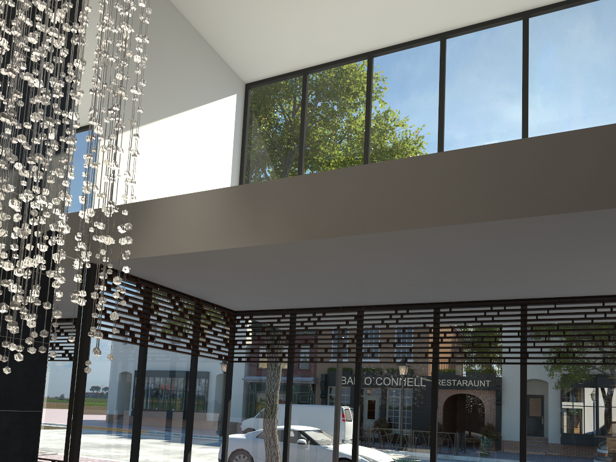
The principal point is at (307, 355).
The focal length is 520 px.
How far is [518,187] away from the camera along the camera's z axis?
3.13 meters

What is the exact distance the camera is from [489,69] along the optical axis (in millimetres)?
5651

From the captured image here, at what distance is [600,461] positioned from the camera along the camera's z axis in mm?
4790

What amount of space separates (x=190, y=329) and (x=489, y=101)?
410 centimetres

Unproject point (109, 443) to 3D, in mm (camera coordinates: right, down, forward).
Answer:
(-1859, 820, 4866)

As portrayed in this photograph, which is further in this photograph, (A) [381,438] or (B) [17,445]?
(A) [381,438]

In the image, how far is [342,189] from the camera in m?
3.63

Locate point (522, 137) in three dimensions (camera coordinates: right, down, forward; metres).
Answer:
(2.23, -2.27, 5.40)

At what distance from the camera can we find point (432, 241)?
3.60 meters

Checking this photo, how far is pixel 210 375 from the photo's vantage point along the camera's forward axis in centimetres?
631

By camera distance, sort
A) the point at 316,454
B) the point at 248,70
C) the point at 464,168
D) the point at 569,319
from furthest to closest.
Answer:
the point at 248,70 > the point at 316,454 > the point at 569,319 > the point at 464,168

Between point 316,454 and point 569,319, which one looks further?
point 316,454

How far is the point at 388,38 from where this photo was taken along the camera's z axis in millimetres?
6034

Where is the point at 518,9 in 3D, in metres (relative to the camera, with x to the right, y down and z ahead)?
(2.24, -3.68, 5.52)

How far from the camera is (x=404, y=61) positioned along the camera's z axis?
20.0ft

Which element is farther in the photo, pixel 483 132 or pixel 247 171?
pixel 247 171

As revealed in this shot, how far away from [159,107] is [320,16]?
2.07 meters

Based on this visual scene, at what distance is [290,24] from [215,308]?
3.35 metres

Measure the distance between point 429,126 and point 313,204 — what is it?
2.94 meters

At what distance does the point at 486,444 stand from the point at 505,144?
305 cm

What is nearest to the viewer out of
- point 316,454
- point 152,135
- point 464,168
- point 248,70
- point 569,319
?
point 464,168

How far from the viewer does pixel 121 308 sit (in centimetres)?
500

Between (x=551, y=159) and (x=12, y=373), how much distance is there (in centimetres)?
404
